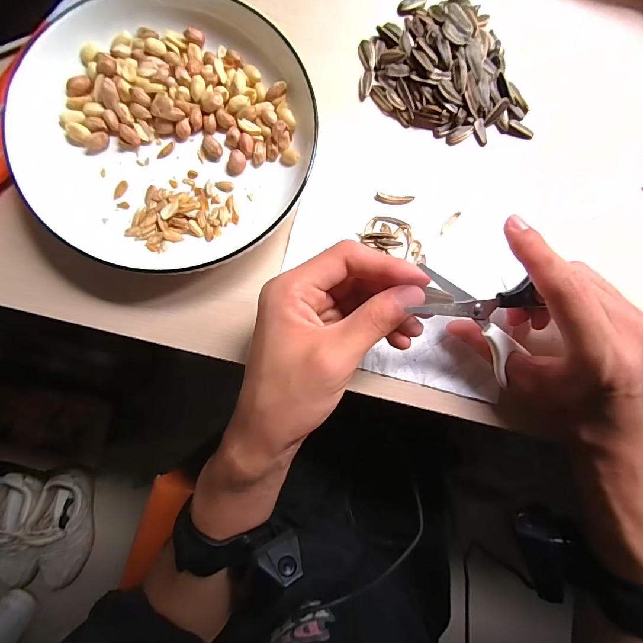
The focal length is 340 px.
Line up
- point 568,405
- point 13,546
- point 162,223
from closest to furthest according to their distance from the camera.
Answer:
point 568,405, point 162,223, point 13,546

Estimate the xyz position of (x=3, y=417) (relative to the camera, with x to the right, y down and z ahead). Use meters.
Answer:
(-0.731, 0.222, 0.786)

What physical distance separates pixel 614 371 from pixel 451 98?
203 millimetres

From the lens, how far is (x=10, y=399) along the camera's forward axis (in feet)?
2.58

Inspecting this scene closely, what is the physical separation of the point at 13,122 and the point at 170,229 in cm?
10.6

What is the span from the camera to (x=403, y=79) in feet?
0.80

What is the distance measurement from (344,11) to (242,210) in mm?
178

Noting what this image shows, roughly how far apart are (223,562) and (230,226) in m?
0.23

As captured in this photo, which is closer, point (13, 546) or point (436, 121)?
point (436, 121)

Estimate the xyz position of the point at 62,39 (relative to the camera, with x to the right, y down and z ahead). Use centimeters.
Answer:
(-16.4, -17.8, 21.6)

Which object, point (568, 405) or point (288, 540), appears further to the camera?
point (288, 540)

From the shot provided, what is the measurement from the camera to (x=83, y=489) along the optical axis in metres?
0.84

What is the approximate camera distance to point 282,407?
0.17 metres

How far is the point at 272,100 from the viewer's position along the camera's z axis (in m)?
0.23

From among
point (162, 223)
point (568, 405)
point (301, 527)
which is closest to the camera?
point (568, 405)

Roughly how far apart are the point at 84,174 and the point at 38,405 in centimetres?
81.0

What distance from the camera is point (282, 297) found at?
17.3 cm

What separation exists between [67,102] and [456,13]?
0.887 ft

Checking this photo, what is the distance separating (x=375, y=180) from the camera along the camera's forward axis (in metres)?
0.25

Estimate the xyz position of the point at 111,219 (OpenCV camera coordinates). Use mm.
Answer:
(-141, -68, 229)

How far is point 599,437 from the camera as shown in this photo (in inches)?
7.78

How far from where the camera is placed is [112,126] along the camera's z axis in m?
0.23

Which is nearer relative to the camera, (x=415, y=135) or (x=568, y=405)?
(x=568, y=405)
